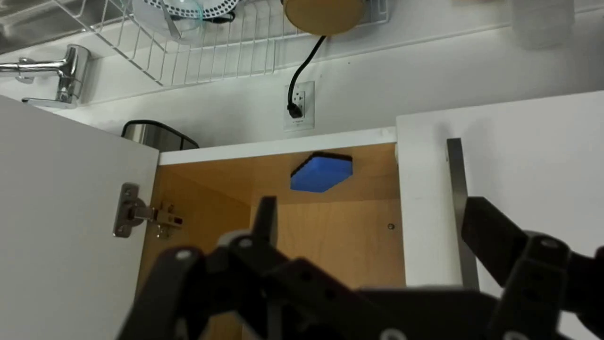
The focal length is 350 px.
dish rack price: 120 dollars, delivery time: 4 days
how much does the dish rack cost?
the dish rack costs 120 dollars.
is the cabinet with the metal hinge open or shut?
the cabinet is open.
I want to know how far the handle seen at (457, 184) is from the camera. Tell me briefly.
The depth is 0.294 m.
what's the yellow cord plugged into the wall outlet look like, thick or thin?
thin, but it's black, not yellow
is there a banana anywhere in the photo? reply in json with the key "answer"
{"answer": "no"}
